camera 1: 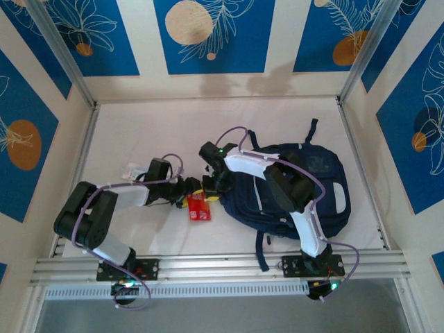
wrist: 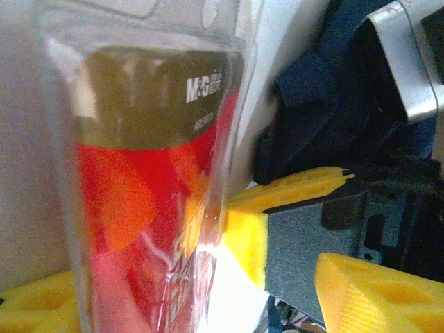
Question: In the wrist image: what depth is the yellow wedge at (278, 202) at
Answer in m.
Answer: Its depth is about 0.118m.

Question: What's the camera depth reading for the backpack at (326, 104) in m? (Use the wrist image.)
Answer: It's 0.129m away.

